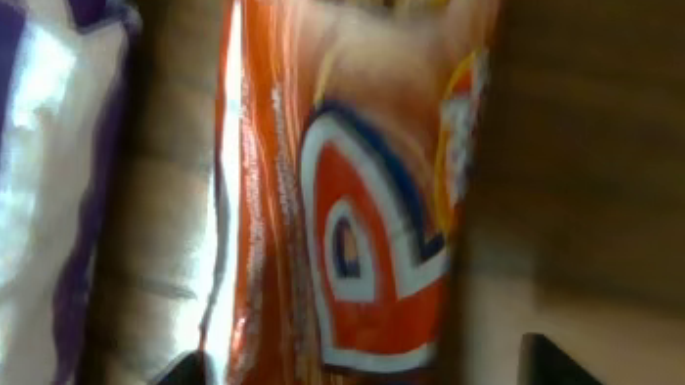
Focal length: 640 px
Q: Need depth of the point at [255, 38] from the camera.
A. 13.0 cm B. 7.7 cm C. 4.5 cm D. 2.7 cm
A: B
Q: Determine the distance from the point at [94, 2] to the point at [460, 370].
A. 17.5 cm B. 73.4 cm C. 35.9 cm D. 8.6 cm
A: D
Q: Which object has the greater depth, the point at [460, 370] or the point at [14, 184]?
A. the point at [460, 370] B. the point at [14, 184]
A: A
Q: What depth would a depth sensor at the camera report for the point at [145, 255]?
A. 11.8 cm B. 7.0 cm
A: A
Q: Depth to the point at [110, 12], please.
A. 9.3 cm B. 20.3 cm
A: A
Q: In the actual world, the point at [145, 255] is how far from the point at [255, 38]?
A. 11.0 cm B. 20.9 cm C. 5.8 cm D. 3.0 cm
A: C
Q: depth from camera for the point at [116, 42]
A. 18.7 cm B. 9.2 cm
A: B
